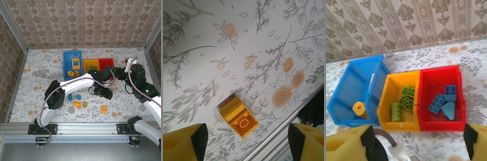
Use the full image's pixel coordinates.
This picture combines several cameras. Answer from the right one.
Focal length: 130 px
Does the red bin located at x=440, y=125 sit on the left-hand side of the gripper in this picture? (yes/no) no
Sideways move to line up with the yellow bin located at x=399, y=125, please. 5cm left
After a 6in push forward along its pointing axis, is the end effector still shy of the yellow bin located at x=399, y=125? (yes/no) yes
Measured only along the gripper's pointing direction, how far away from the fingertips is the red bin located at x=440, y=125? 19cm
